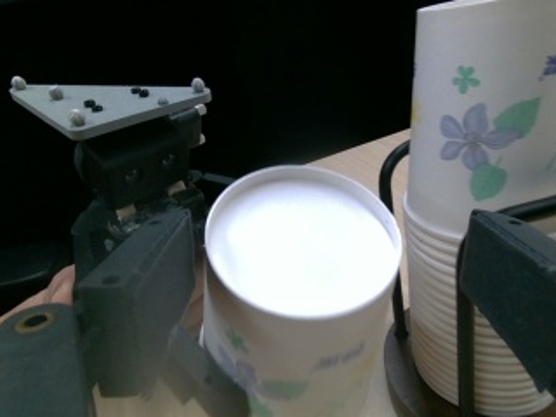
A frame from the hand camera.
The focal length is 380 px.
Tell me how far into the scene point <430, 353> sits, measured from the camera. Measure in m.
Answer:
0.181
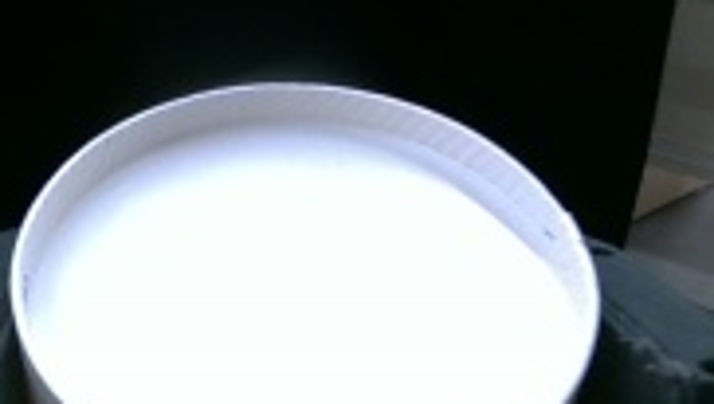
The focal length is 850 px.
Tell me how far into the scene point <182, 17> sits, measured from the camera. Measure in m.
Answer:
0.743
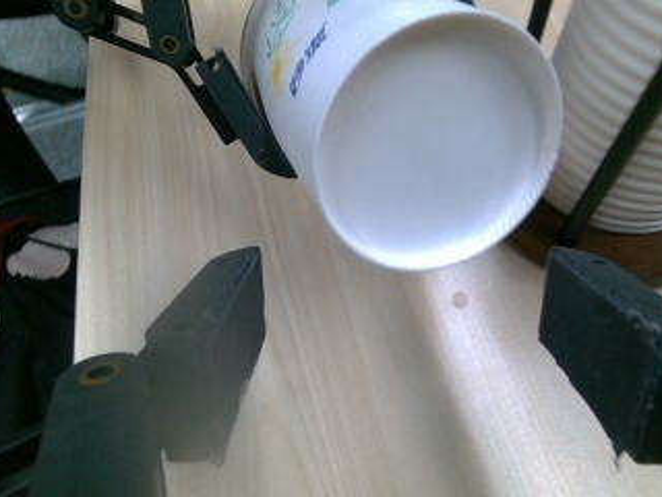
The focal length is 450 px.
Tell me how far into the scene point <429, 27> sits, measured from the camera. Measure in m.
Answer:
0.072
